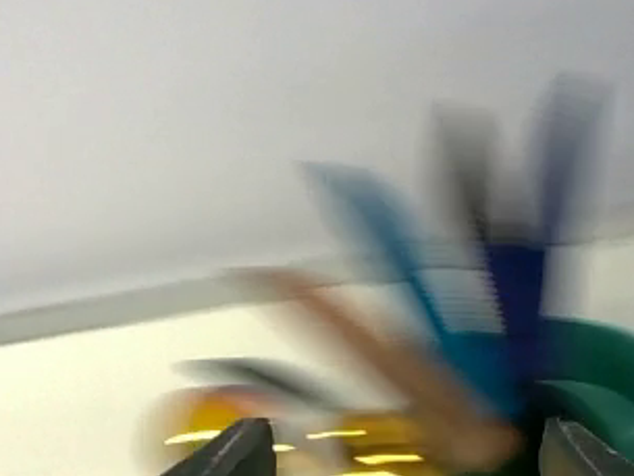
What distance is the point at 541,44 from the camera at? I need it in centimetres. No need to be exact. 41
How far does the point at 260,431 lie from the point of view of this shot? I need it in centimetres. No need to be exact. 14
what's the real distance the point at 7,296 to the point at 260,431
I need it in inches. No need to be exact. 18
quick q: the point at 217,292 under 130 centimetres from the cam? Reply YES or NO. YES
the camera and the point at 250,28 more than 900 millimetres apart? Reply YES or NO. NO
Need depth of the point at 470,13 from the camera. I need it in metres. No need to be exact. 0.40
